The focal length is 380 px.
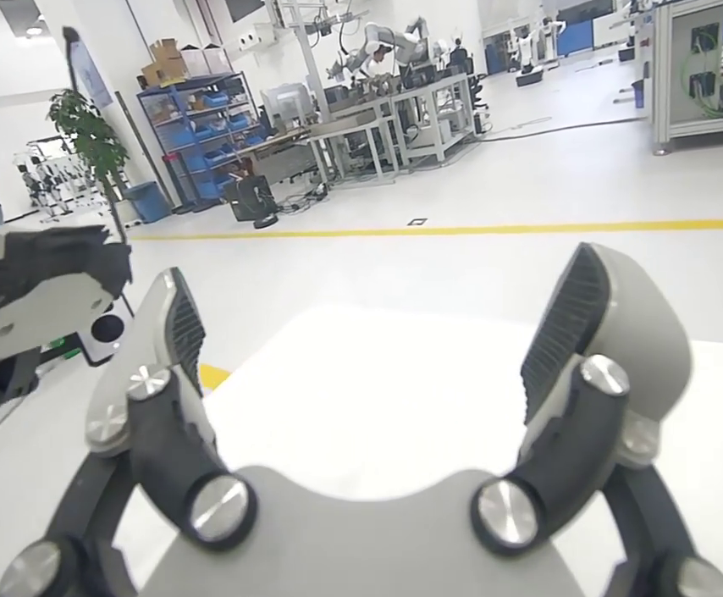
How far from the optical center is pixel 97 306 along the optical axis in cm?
16.0

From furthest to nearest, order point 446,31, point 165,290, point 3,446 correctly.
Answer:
point 446,31
point 3,446
point 165,290

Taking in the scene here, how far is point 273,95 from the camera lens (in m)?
3.726

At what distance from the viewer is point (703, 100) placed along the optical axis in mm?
2230

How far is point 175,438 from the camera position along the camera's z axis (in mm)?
75

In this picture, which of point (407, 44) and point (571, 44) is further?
point (571, 44)

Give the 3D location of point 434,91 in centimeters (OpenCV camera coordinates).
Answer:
(75.4, -212.7, 356.0)

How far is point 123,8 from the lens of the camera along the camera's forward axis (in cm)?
339.3

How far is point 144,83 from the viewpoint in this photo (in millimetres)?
3747

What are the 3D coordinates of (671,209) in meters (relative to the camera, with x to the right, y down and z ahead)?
(1.568, -0.459, 1.827)

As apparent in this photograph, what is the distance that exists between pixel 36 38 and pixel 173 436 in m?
7.988

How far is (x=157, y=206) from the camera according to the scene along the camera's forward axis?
462.8cm

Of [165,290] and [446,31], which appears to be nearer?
[165,290]

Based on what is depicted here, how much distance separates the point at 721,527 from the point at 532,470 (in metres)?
0.294

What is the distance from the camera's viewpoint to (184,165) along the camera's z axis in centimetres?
433.3

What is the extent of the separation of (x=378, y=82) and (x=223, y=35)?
3675mm

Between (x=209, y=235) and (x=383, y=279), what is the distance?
2.411 meters

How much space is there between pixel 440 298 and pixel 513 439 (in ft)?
4.887

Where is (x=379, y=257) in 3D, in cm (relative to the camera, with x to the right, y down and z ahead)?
(11.7, -27.4, 234.2)

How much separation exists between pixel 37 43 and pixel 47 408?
6.359 metres

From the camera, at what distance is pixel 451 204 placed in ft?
9.001

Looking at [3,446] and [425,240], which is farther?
[425,240]

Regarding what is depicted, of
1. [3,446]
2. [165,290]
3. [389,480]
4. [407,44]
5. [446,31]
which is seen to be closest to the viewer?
[165,290]
